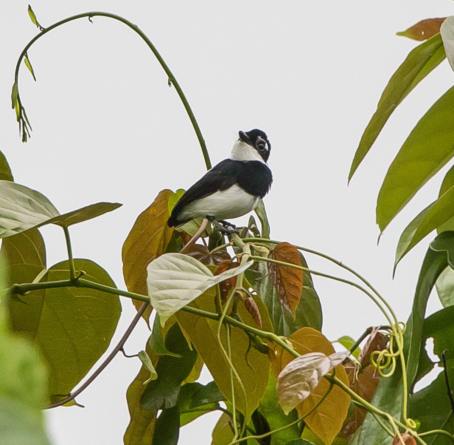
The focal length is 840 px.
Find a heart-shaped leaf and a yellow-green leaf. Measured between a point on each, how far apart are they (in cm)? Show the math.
Heart-shaped leaf: at (68, 323), depth ~ 55.1 cm
Yellow-green leaf: at (400, 91), depth ~ 55.3 cm
Difference across the image ~ 26.8 cm
Depth difference = 55.3 - 55.1 = 0.2 cm
Distance = sqrt(difference across the image**2 + depth difference**2) = sqrt(26.8**2 + 0.2**2) = 26.8 cm
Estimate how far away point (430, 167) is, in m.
0.574
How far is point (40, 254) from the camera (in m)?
0.560
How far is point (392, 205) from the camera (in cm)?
57.8
